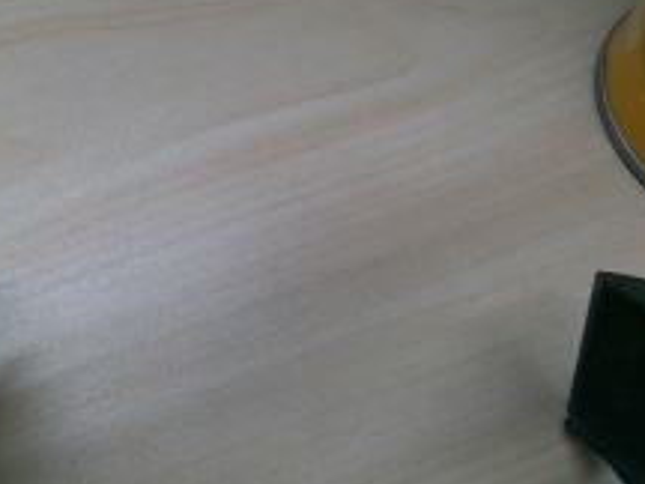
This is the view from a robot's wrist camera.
How far is pixel [592, 115] from where the picture was taken in centimetres? A rough figure will do.
That's 14 centimetres.
Does pixel [482, 156] appear deeper in the image than pixel [82, 363]? True or false?
true
closer to camera: pixel [533, 150] or pixel [207, 404]?
Pixel [207, 404] is the nearer one.
If you stretched a string from pixel [123, 186] straight to pixel [207, 404], how long would it be in centimetres? A rough figure will do.
~4 centimetres
